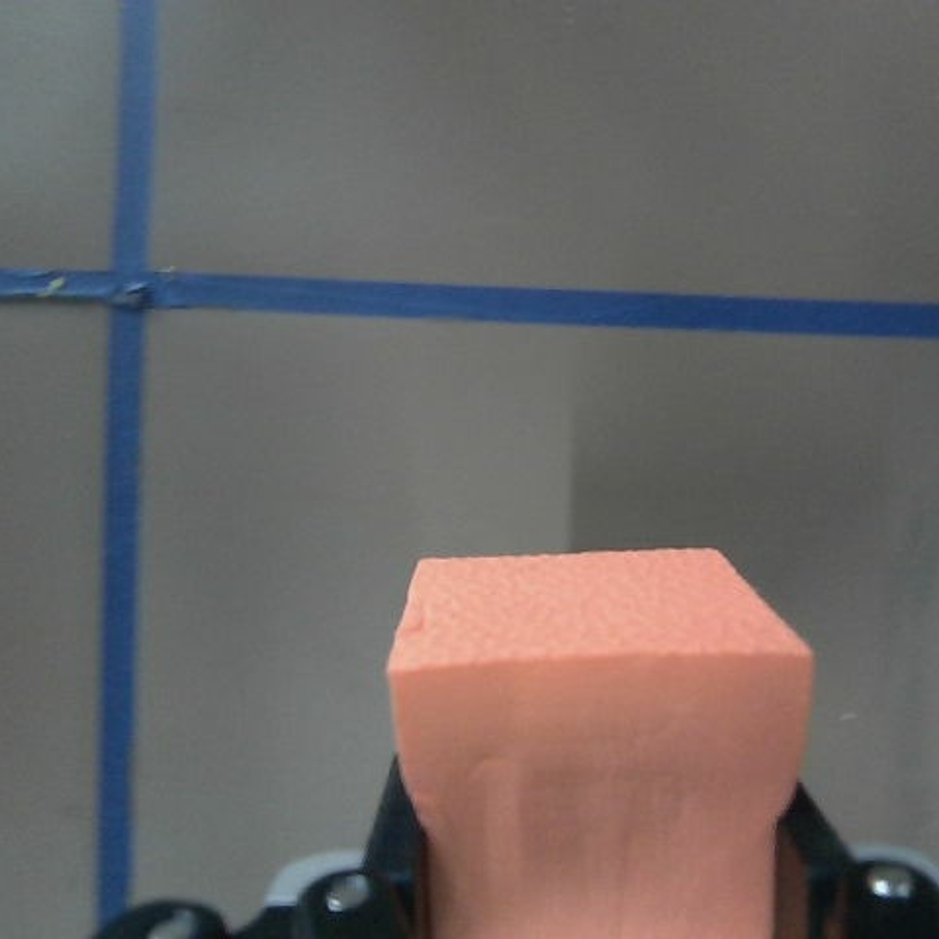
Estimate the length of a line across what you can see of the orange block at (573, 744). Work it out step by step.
Actual size ≈ 5.9 cm
Opposite edges: (398, 744), (803, 744)
Apparent size = 803 − 398 = 405 px
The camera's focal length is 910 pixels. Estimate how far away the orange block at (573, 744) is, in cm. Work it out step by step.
Distance from the camera = focal length × actual size / apparent size = 910 × 5.9 / 405 = 13.3 cm
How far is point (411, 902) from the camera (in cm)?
11.9
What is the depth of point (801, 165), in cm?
25.4
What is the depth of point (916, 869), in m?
0.113
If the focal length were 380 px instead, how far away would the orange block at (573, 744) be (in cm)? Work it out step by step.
Distance from the camera = focal length × actual size / apparent size = 380 × 5.9 / 405 = 5.5 cm
